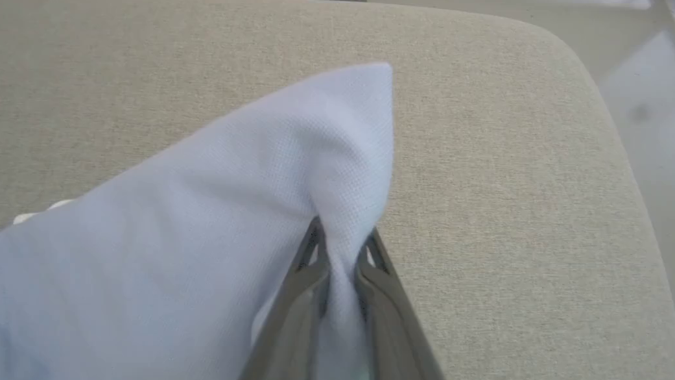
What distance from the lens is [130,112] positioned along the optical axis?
0.758ft

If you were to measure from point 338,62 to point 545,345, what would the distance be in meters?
0.258

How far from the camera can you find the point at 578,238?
0.787 ft

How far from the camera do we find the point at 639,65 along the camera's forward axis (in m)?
0.839

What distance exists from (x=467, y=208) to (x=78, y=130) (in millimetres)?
284

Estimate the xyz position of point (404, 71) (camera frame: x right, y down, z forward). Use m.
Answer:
(0.058, -0.101, 0.277)

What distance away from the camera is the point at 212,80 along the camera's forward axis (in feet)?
0.824

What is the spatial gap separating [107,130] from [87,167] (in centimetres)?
3.1

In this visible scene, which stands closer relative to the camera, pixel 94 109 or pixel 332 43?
pixel 94 109

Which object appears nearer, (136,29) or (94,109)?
(94,109)

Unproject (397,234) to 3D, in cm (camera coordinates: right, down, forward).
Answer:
(4.0, 3.0, 21.6)

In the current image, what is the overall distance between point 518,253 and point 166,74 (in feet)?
0.971

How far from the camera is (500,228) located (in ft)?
0.757

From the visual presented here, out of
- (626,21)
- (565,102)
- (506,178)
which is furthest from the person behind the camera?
(626,21)

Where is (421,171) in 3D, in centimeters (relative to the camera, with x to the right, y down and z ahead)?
(6.2, -1.4, 23.7)

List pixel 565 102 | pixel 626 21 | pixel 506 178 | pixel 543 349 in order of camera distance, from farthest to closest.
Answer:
1. pixel 626 21
2. pixel 565 102
3. pixel 506 178
4. pixel 543 349

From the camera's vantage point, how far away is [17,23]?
26.4cm

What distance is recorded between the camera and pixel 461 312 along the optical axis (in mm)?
205

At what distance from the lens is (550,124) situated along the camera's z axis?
0.278 meters

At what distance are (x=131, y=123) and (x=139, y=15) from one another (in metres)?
0.126

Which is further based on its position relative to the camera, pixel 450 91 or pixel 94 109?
pixel 450 91

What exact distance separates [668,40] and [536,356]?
1.187 metres

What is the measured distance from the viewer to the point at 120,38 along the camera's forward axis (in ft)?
0.864
